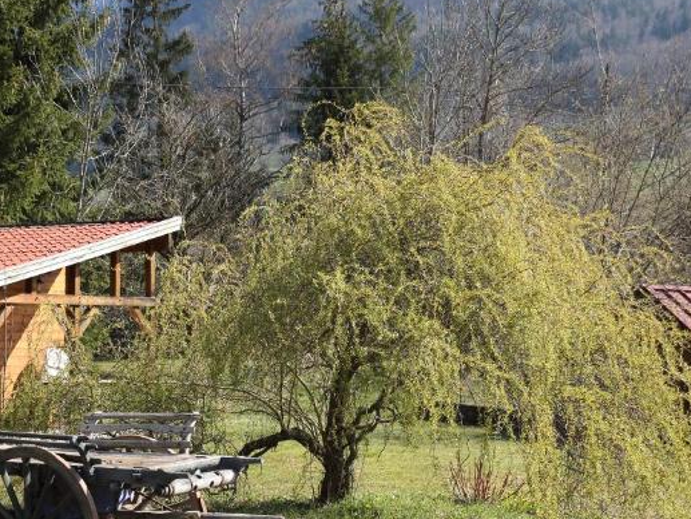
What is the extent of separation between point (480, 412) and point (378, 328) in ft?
3.82

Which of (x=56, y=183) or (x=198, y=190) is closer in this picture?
(x=56, y=183)

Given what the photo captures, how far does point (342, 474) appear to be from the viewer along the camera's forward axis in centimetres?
1228

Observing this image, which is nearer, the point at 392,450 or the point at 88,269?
the point at 392,450

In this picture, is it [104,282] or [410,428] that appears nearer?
[410,428]

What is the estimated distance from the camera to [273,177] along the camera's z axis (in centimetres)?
3896

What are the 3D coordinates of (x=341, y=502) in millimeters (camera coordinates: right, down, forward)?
(-41, 2408, 12270)

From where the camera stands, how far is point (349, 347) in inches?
415

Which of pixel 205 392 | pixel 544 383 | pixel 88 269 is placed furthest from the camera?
pixel 88 269

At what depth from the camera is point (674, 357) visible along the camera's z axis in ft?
35.7

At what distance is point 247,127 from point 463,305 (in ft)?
102

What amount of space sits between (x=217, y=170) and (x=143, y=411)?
1039 inches

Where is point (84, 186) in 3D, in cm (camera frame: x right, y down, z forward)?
(-712, -199, 3355)

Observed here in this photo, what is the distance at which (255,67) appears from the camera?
40.6 meters

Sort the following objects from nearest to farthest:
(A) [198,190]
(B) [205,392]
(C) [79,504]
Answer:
(C) [79,504] < (B) [205,392] < (A) [198,190]

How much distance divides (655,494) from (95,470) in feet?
14.9

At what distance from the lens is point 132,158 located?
36.5 m

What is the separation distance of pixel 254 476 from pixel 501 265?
19.2ft

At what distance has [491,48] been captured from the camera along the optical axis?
31.4 m

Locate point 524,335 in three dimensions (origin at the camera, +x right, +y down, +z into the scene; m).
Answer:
(1.43, 0.61, 9.99)

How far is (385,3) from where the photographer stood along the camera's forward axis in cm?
4714

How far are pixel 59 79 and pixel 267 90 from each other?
10851 mm

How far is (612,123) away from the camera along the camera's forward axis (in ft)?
102
